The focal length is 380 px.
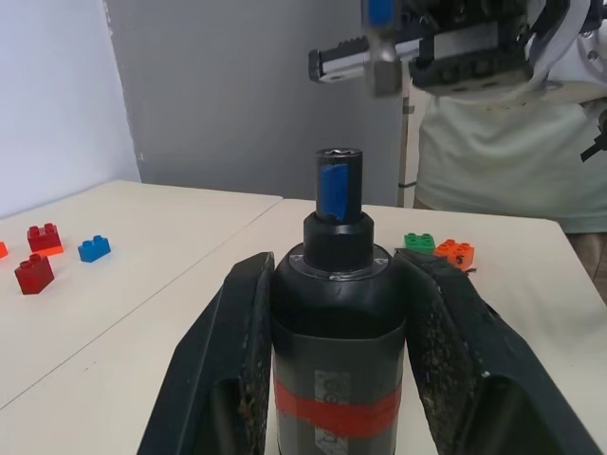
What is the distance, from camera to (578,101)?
223mm

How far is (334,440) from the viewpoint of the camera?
0.092 meters

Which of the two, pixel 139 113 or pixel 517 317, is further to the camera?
pixel 139 113

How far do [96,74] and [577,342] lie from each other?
86.0cm

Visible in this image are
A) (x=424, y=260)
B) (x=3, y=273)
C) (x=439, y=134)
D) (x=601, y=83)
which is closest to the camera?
(x=424, y=260)

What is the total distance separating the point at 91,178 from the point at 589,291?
816 mm

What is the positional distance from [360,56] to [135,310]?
30.1 centimetres

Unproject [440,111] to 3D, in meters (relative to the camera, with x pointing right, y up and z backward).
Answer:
(0.251, 0.218, -0.683)

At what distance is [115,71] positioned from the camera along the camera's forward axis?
76.8 cm

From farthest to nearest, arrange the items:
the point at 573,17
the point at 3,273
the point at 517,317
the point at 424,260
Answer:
the point at 3,273 > the point at 517,317 > the point at 573,17 > the point at 424,260

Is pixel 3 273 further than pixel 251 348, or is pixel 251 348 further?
pixel 3 273

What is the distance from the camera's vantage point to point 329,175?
7.9 centimetres

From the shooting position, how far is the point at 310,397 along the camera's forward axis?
89 mm

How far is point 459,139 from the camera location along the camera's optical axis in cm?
67.3

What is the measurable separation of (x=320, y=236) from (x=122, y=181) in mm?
794

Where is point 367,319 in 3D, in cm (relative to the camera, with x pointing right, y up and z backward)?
(1.3, -1.9, -7.9)

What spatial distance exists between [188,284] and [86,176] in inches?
19.84

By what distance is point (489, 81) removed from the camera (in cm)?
13.2

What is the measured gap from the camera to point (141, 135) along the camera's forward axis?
2.674 feet

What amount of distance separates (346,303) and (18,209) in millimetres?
741

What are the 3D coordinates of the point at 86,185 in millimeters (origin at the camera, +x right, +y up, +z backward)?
(-432, 88, -738)

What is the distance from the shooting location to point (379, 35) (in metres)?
0.111

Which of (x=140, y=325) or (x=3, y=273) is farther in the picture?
(x=3, y=273)
